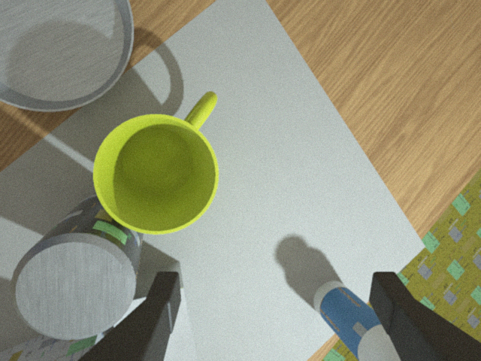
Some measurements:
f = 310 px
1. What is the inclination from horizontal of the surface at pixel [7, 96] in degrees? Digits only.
70
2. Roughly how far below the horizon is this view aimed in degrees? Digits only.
73
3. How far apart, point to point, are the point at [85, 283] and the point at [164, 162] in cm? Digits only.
13.5
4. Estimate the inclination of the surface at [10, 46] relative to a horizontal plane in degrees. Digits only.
0
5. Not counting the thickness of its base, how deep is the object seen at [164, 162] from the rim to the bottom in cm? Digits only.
8.5
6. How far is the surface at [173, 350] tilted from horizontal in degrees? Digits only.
0
